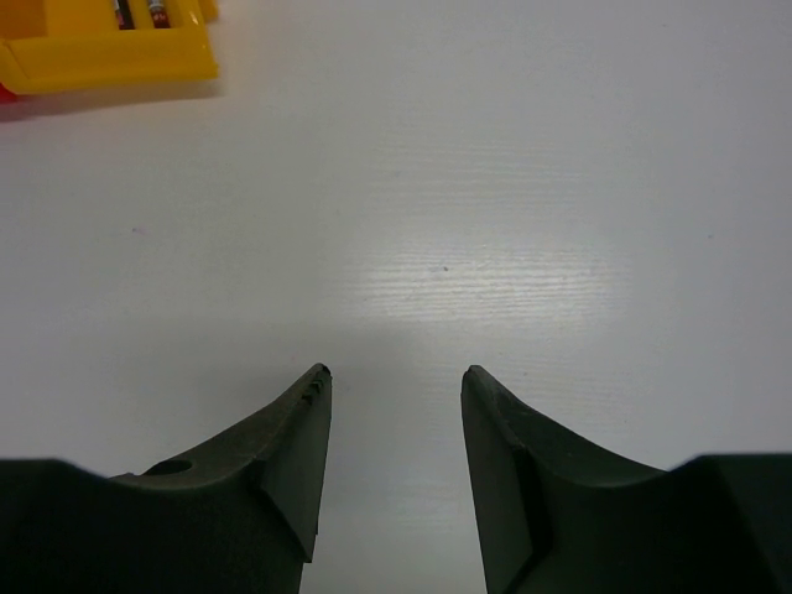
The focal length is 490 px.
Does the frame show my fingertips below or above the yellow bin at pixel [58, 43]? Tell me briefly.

In the frame, the fingertips are below the yellow bin at pixel [58, 43].

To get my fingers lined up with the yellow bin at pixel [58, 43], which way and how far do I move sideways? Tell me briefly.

About 0.184 m left.

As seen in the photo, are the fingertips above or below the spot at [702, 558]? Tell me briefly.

In the photo, the fingertips are above the spot at [702, 558].

